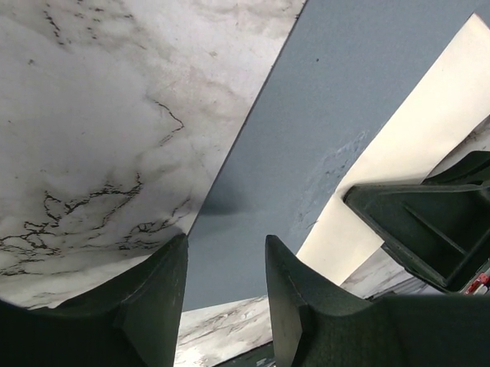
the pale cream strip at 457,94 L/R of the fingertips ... Right.
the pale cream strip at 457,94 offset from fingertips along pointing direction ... 9.2 centimetres.
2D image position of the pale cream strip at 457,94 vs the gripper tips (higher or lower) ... Higher.
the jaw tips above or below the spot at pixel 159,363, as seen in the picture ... Above.
